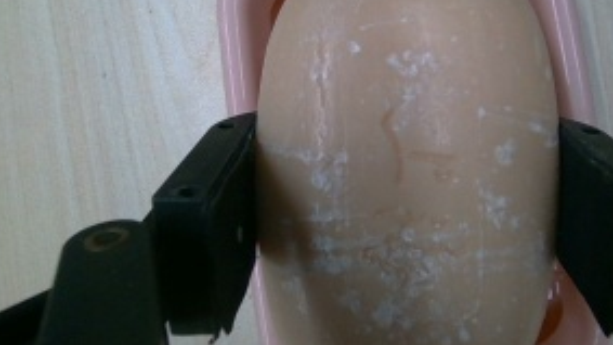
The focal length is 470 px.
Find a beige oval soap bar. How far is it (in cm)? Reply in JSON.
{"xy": [408, 157], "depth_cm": 7.4}
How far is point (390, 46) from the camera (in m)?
0.075
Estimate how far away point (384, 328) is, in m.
0.073
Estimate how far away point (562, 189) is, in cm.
8.4
